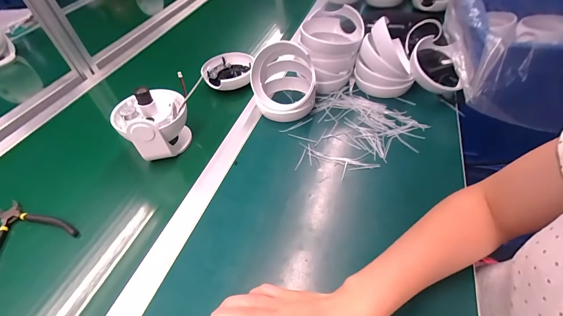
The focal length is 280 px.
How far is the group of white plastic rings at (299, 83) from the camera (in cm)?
52.0
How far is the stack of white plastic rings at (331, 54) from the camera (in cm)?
56.8
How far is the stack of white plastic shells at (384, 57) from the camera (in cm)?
53.9
